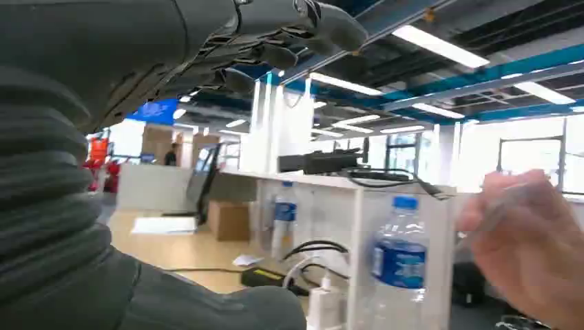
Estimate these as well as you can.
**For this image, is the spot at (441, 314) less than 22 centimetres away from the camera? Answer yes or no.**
no

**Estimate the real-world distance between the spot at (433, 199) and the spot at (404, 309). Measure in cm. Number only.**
16.3

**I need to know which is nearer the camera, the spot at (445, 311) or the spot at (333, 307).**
spot at (333, 307)

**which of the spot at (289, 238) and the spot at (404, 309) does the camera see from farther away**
spot at (289, 238)

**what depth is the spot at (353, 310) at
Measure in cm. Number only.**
39.1

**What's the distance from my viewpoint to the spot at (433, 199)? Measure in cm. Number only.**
43.7

